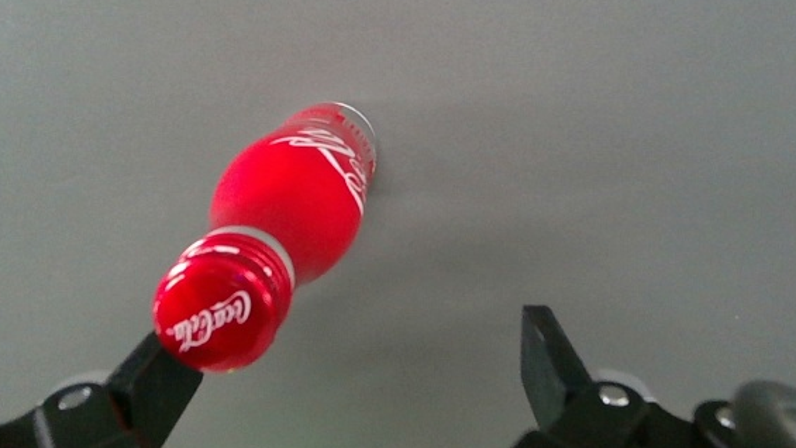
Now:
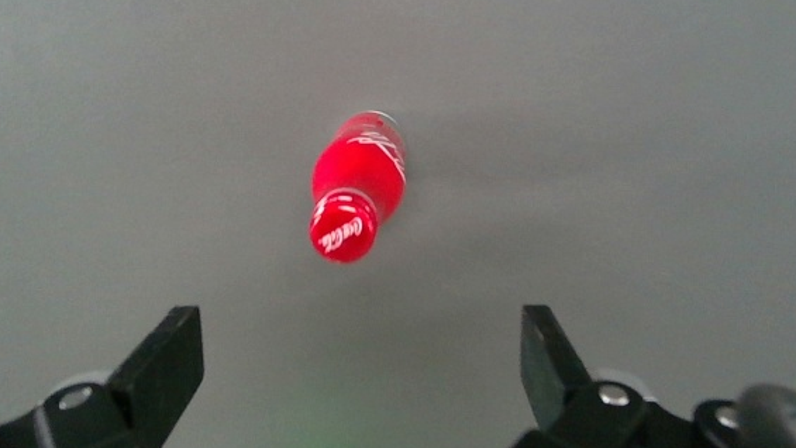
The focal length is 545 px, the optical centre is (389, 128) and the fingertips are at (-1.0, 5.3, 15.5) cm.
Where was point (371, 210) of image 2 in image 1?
[276, 270]
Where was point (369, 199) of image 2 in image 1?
[280, 247]
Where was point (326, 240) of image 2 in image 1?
[181, 330]
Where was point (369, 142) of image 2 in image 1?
[307, 145]
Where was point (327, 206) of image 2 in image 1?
[194, 263]
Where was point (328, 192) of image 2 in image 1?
[215, 230]
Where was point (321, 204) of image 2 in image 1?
[187, 257]
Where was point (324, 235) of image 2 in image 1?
[179, 323]
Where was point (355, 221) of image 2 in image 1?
[239, 298]
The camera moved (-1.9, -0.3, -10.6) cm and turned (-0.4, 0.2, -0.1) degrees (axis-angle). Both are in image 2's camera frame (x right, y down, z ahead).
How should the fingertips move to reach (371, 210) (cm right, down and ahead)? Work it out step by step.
Match in image 1: (276, 270)
Lens distortion: small
With the camera's turn undone = (276, 270) rotated by (0.4, -0.2, 0.1) degrees = (274, 266)
Parallax in x = 274 − 371 = -97 px
Pixels from centre = 274 − 389 = -115 px
Depth = (focal length × move right − pixels from centre × move ahead) ÷ parallax = (545 × (-1.9) − (-115) × (-10.6)) ÷ (-97) = (-1035.5 − 1219) ÷ (-97) = -2254.5 ÷ (-97) = 23.2 cm
Right of the camera = (x − centre x) × depth ÷ focal length = (371 − 389) × 23.2 ÷ 545 = -0.8 cm
Down from the camera = (y − centre y) × depth ÷ focal length = (210 − 128) × 23.2 ÷ 545 = 3.5 cm
Offset = (right, down, depth) − fingertips = (-0.8, 3.5, 23.2) − (-1.0, 5.3, 15.5) = (0.2, -1.8, 7.7) cm
Between the fingers? no
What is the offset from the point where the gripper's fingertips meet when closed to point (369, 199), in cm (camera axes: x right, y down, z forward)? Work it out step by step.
Match in image 1: (280, 247)
Lens distortion: small
With the camera's turn undone = (280, 247) rotated by (0.4, -0.2, 0.1) degrees = (278, 243)
Parallax in x = 278 − 369 = -91 px
Pixels from centre = 278 − 389 = -111 px
Depth = (focal length × move right − pixels from centre × move ahead) ÷ parallax = (545 × (-1.9) − (-111) × (-10.6)) ÷ (-91) = (-1035.5 − 1176.6) ÷ (-91) = -2212.1 ÷ (-91) = 24.3 cm
Right of the camera = (x − centre x) × depth ÷ focal length = (369 − 389) × 24.3 ÷ 545 = -0.9 cm
Down from the camera = (y − centre y) × depth ÷ focal length = (199 − 128) × 24.3 ÷ 545 = 3.2 cm
Offset = (right, down, depth) − fingertips = (-0.9, 3.2, 24.3) − (-1.0, 5.3, 15.5) = (0.1, -2.1, 8.8) cm
Between the fingers? no
